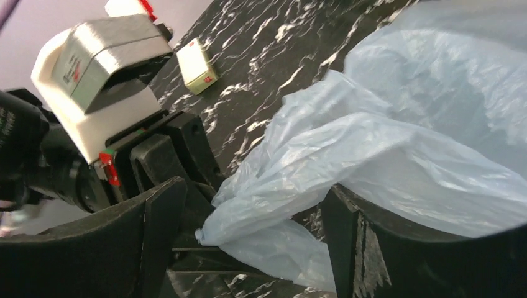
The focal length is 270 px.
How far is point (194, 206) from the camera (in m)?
0.160
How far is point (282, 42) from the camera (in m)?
0.485
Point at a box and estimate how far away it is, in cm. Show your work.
Pixel: (198, 74)
Endpoints: (181, 73), (209, 60)
Apparent size = sqrt((209 - 181)^2 + (73 - 60)^2) = 31 px
Real size: about 6.3 cm
Depth = focal length * real size / apparent size = 270 * 6.3 / 31 = 54.9 cm
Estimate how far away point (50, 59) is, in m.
0.112
